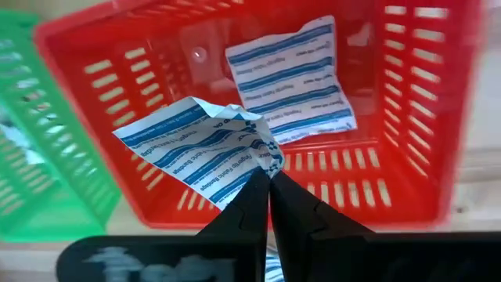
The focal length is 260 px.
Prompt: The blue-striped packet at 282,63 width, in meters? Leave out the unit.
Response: 0.05

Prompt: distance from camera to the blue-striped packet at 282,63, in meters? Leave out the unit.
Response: 0.13

